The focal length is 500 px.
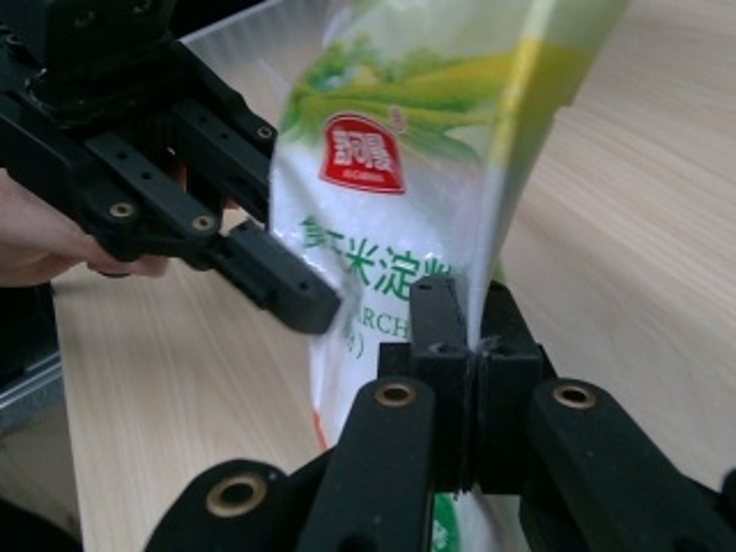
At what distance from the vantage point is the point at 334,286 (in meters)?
0.16

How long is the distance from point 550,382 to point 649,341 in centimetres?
17.5

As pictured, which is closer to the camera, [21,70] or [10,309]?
[21,70]

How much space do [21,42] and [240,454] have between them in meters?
0.18

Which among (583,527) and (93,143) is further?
(93,143)

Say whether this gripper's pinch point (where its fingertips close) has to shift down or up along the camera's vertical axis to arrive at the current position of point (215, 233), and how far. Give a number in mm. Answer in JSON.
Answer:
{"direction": "up", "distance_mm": 20}

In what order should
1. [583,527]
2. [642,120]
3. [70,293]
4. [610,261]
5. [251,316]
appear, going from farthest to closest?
[70,293], [642,120], [251,316], [610,261], [583,527]

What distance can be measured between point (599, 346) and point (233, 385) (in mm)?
180

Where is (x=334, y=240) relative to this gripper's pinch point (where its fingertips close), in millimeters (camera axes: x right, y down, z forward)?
(-27, -17, 39)

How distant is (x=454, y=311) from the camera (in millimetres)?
91

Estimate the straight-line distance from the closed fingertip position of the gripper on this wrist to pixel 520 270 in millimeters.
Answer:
163

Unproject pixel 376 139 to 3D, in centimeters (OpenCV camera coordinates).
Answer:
(0.2, -3.5, 12.9)

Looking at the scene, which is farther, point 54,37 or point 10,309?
point 10,309

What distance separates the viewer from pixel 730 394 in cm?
19.0

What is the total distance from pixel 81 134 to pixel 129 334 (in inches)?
6.44

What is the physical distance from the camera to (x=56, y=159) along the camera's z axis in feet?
0.54

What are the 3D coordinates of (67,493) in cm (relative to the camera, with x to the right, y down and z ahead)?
(-19.7, 14.3, 34.3)

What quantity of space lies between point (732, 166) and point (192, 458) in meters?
0.33

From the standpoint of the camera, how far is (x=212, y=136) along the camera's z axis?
0.19 meters

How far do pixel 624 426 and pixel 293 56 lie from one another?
383 millimetres

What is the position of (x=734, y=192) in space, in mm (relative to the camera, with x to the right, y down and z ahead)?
(200, -46, 257)

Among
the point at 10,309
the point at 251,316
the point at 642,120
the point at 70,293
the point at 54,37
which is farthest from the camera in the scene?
the point at 10,309

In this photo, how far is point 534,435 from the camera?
0.07 meters

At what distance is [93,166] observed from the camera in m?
0.17

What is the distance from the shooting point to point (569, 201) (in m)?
0.28

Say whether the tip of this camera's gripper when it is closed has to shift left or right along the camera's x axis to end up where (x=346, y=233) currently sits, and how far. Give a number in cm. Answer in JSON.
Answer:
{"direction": "left", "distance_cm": 2.3}

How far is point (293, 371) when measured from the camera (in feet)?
0.84
